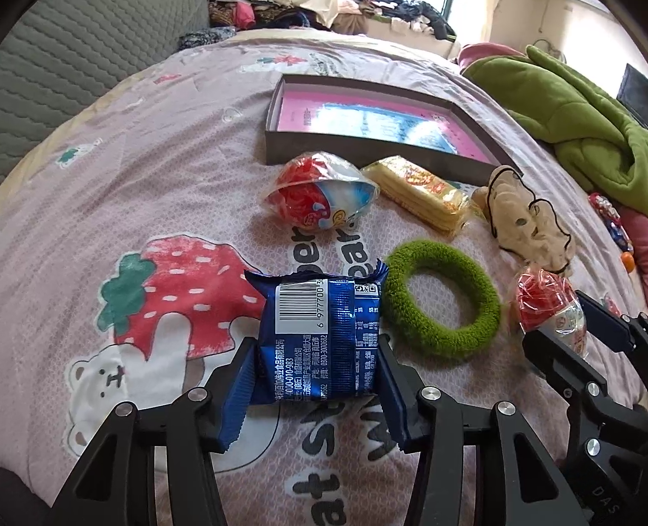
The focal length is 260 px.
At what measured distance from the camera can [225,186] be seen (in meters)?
0.198

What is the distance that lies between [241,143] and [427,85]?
51.4 cm

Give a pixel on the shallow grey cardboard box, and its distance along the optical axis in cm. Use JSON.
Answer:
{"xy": [470, 124], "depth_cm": 33.5}

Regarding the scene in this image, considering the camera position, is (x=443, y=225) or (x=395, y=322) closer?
(x=395, y=322)

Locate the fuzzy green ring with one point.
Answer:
(443, 299)

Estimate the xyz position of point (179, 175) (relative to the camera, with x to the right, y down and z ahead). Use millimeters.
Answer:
(-130, -81, 203)

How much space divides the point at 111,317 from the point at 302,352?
0.124 meters

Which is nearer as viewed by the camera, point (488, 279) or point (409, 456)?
point (409, 456)

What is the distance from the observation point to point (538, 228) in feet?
0.542

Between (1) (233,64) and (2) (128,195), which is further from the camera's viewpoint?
(1) (233,64)

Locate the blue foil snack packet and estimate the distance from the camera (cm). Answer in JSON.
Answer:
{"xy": [317, 333], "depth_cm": 10.3}

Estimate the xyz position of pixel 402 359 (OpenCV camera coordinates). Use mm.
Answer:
(43, 52, 132)

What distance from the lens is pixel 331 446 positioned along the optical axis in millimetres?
102

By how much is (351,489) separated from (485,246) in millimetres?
193

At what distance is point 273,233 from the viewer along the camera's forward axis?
0.172 meters

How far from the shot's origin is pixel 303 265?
0.159 meters

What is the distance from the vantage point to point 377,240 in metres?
0.175

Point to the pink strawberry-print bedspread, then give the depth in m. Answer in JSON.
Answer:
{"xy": [109, 188], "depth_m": 0.185}

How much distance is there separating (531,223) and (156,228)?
275mm

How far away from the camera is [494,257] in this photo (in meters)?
0.179

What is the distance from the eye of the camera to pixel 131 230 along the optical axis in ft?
0.523
